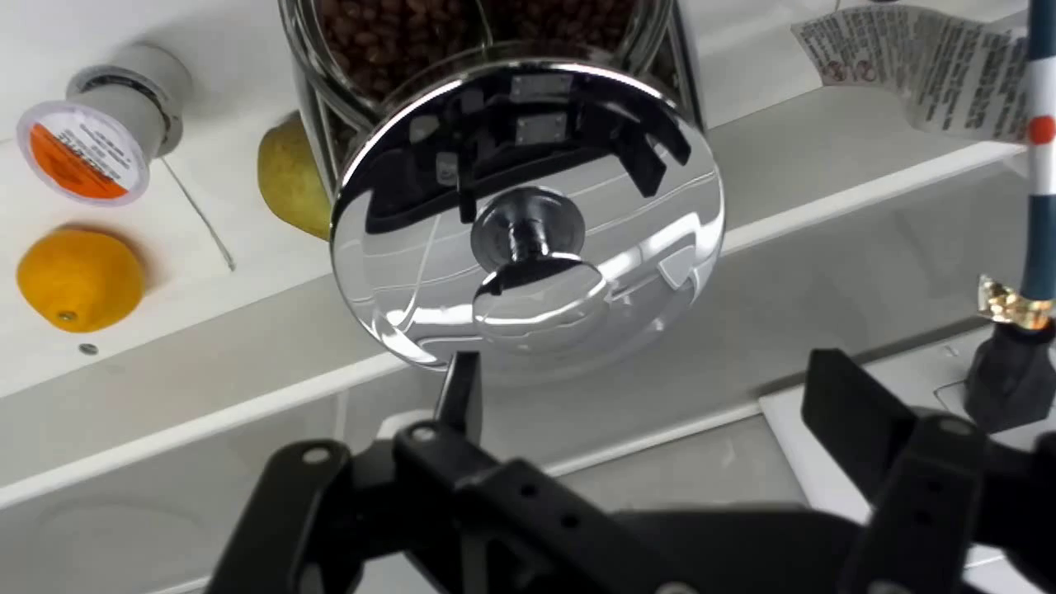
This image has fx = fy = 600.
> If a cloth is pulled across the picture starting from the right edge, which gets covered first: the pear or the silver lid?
The silver lid.
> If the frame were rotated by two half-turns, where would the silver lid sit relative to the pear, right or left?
Right.
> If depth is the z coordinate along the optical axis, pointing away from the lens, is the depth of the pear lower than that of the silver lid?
No.
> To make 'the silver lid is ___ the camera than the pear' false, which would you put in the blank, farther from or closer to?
Farther from.
